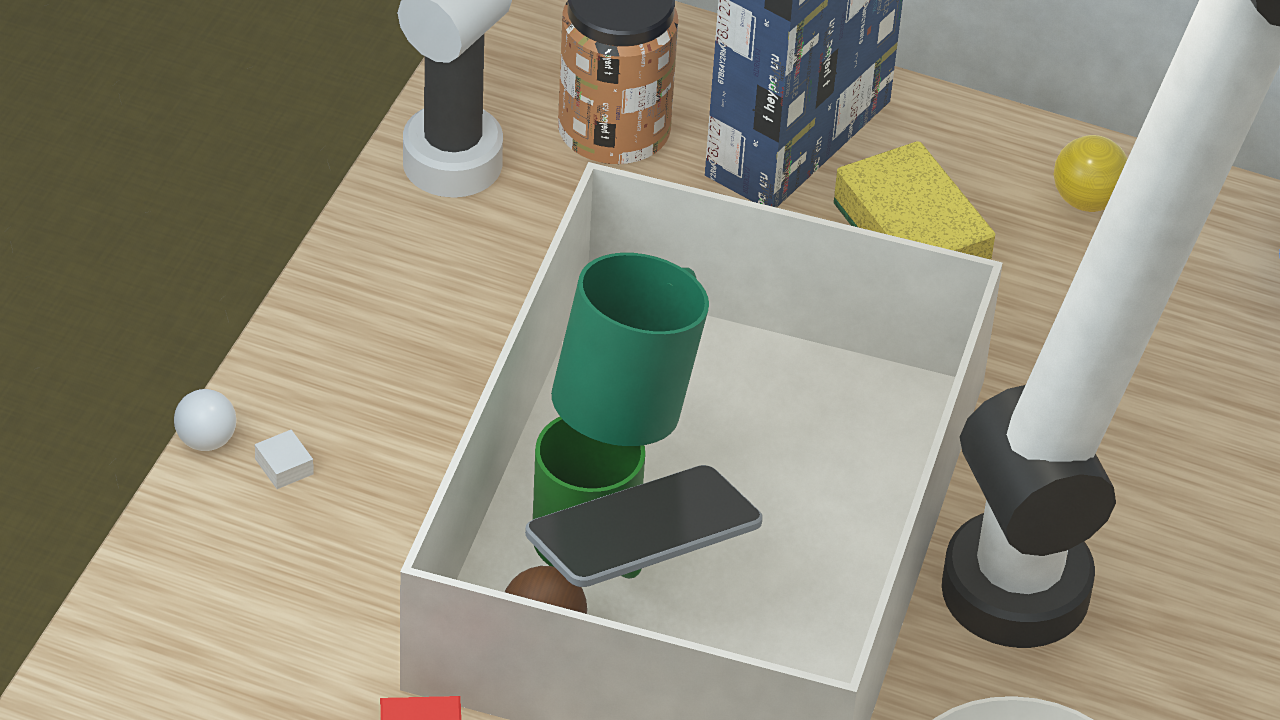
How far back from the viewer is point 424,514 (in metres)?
2.665

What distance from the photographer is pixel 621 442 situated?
8.487 ft

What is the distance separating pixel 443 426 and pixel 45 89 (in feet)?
4.799

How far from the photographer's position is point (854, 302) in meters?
2.751

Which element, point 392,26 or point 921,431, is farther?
point 392,26

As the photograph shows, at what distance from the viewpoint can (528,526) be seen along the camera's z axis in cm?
253.3

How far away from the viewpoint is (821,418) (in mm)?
2740

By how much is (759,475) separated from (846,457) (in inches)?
2.53

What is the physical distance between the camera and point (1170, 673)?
2.598 m

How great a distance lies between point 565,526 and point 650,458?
0.604 ft

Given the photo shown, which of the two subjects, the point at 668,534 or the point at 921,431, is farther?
the point at 921,431

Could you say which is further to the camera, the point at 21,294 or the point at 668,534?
the point at 21,294

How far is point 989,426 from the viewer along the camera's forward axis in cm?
253.8

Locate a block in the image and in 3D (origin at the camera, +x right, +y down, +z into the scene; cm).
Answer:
[284,459], at (-24.4, 6.8, 267.3)

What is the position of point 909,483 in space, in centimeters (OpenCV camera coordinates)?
(18.7, 8.6, 270.1)

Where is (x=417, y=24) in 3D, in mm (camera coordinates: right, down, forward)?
(-159, -239, 2775)

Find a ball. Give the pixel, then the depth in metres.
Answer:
(205, 420), 2.665 metres

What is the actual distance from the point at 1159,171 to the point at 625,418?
0.423 meters

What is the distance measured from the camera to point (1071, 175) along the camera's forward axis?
2.866 m
